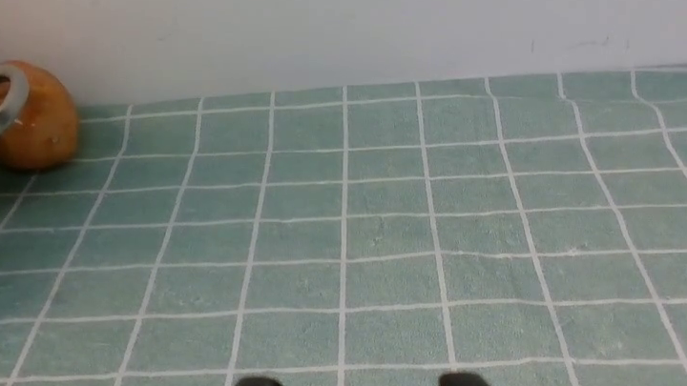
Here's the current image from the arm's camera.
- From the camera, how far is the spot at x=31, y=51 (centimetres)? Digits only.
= 58.2
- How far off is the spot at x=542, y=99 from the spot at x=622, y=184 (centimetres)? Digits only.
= 11.0
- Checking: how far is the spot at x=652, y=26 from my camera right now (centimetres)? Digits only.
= 57.5
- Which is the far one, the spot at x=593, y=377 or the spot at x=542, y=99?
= spot at x=542, y=99
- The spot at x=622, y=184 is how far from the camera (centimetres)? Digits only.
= 47.8
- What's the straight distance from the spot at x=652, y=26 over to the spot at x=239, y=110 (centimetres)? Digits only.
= 27.7
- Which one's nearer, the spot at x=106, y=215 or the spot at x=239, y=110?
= spot at x=106, y=215
